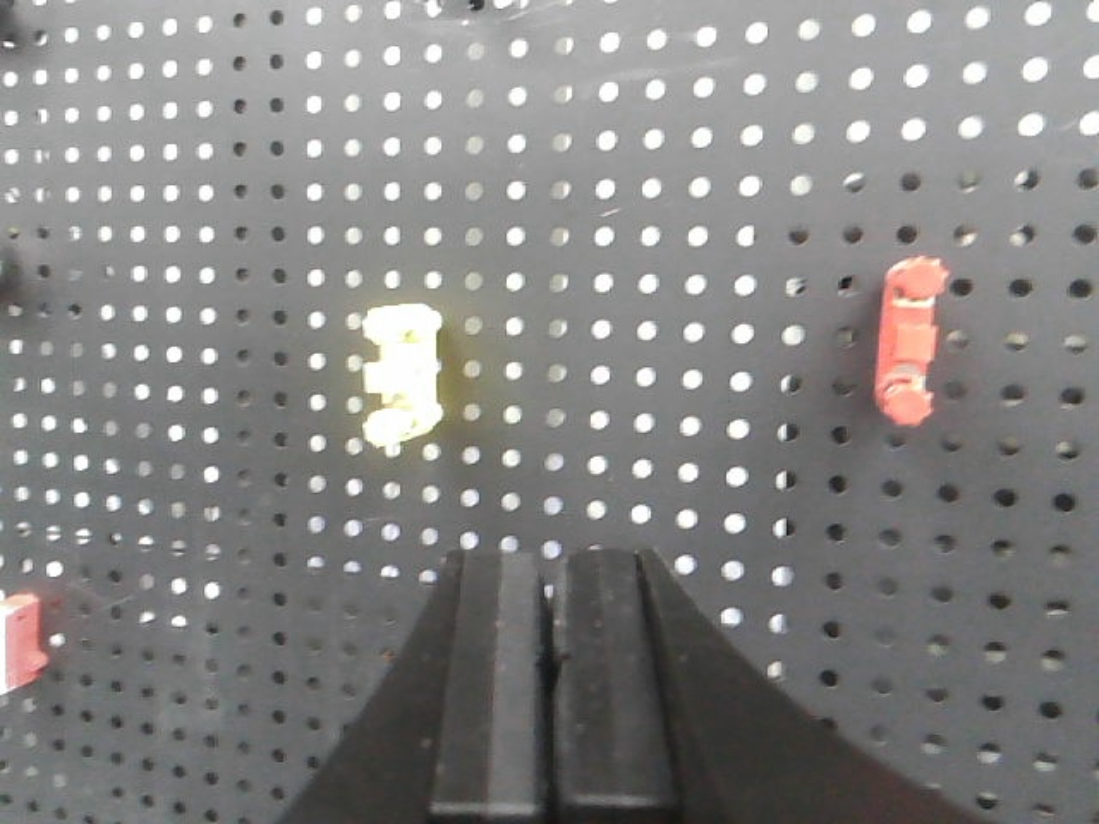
1. What is the longest dimension of the red switch?
Around 5.1 centimeters
2. I'm about to grab the red switch. How wide is it?
Around 1.8 centimeters
3. What is the depth value of the red switch?
Around 25.3 centimeters
